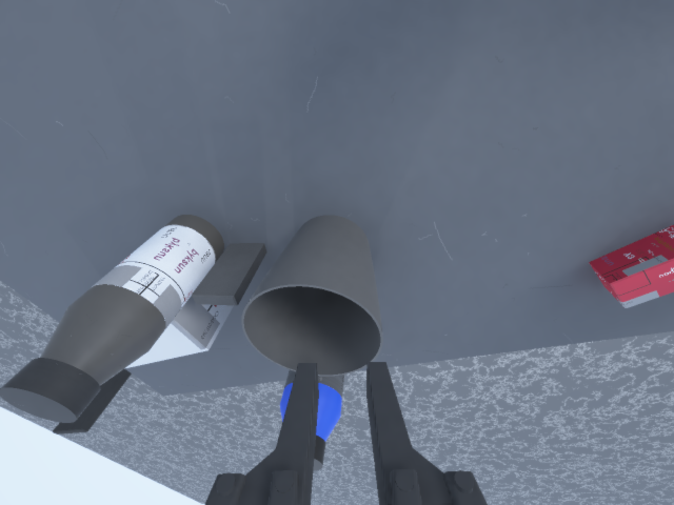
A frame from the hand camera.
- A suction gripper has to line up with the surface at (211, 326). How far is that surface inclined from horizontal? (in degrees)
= 90
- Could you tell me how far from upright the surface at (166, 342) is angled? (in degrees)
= 90
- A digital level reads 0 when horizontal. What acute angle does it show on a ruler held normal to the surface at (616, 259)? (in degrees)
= 0
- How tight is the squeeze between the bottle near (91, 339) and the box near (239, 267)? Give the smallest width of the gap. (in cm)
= 0.5
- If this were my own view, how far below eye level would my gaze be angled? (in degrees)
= 53
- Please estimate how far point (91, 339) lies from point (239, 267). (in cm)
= 8.3
